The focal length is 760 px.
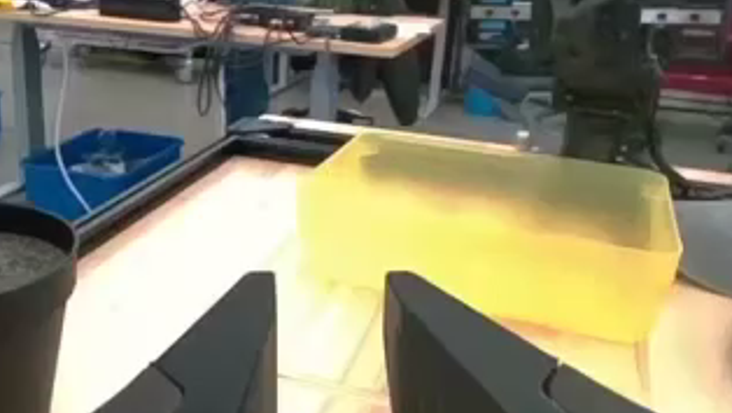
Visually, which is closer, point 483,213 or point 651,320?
point 651,320

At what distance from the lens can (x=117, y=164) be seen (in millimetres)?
3265

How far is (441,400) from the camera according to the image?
0.275ft

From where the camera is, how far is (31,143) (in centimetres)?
322.8

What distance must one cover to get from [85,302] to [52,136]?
10.662 feet

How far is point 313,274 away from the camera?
0.56 m

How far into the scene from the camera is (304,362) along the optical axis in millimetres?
451

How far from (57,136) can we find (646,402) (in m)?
3.49

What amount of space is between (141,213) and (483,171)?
30.8 cm

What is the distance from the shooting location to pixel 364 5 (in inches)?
118.24

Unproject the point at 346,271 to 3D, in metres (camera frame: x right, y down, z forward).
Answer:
(-0.016, 0.046, 0.541)

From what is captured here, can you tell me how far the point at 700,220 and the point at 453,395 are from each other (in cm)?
63.9

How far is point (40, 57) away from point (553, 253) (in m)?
3.12

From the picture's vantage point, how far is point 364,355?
464 mm

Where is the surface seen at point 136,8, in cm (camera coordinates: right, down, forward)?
(-79.5, -68.5, 251.0)

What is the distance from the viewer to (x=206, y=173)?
0.77 meters

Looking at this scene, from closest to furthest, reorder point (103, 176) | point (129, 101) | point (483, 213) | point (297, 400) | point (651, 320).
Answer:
1. point (297, 400)
2. point (651, 320)
3. point (483, 213)
4. point (103, 176)
5. point (129, 101)

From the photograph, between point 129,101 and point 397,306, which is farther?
point 129,101

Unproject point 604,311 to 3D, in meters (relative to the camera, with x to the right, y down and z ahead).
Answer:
(0.149, 0.066, 0.506)

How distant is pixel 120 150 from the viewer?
3.46 meters

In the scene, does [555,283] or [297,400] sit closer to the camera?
[297,400]

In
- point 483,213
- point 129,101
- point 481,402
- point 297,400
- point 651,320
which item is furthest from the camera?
point 129,101

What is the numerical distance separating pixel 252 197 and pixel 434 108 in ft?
13.62
